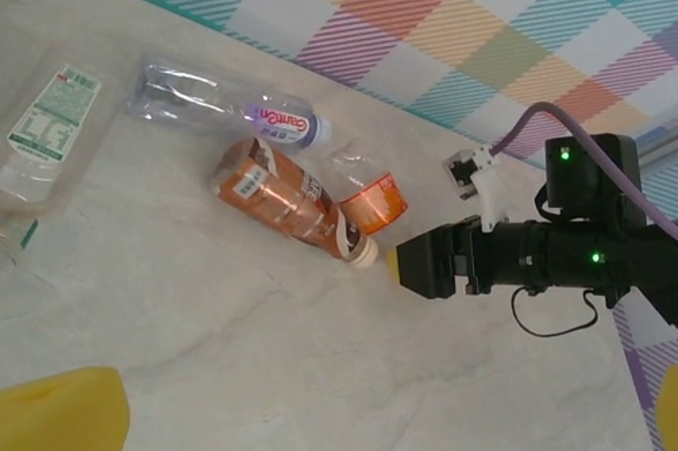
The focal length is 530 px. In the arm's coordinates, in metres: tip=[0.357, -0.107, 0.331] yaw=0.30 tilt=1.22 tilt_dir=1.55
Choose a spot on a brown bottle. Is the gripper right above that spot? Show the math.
Brown bottle: at (274, 188)
Spot straight below the gripper: below the image
Offset right in the image ≈ 0.087 m
Offset up in the image ≈ 0.230 m
Image right, in the arm's axes = (cos(yaw), sin(yaw)) = (cos(0.30), sin(0.30)) = (0.955, 0.296)
Image up, in the arm's axes = (-sin(yaw), cos(yaw)) = (-0.296, 0.955)
Move = offset right * image right + offset up * image up = 0.087 * (0.955, 0.296) + 0.230 * (-0.296, 0.955) = (0.015, 0.245) m
Goal = tip + move = (0.357, -0.107) + (0.015, 0.245) = (0.372, 0.138) m
Length of the move = sqrt(0.015^2 + 0.245^2) = 0.245 m
Lined up (within 0.02 m)? 0.245 >= 0.02, so no
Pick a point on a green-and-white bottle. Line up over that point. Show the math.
Green-and-white bottle: at (42, 131)
Spot straight below the gripper: below the image
Offset right in the image ≈ -0.072 m
Offset up in the image ≈ 0.197 m
Image right, in the arm's axes = (cos(yaw), sin(yaw)) = (cos(0.30), sin(0.30)) = (0.955, 0.296)
Image up, in the arm's axes = (-sin(yaw), cos(yaw)) = (-0.296, 0.955)
Move = offset right * image right + offset up * image up = -0.072 * (0.955, 0.296) + 0.197 * (-0.296, 0.955) = (-0.127, 0.167) m
Goal = tip + move = (0.357, -0.107) + (-0.127, 0.167) = (0.230, 0.060) m
Length of the move = sqrt((-0.127)^2 + 0.167^2) = 0.210 m
Lined up to begin with (within 0.02 m)? 0.210 >= 0.02, so no
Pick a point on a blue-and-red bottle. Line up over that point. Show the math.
Blue-and-red bottle: at (218, 107)
Spot straight below the gripper: below the image
Offset right in the image ≈ 0.031 m
Offset up in the image ≈ 0.297 m
Image right, in the arm's axes = (cos(yaw), sin(yaw)) = (cos(0.30), sin(0.30)) = (0.955, 0.296)
Image up, in the arm's axes = (-sin(yaw), cos(yaw)) = (-0.296, 0.955)
Move = offset right * image right + offset up * image up = 0.031 * (0.955, 0.296) + 0.297 * (-0.296, 0.955) = (-0.058, 0.293) m
Goal = tip + move = (0.357, -0.107) + (-0.058, 0.293) = (0.299, 0.186) m
Length of the move = sqrt((-0.058)^2 + 0.293^2) = 0.299 m
Lined up to begin with (within 0.02 m)? 0.299 >= 0.02, so no
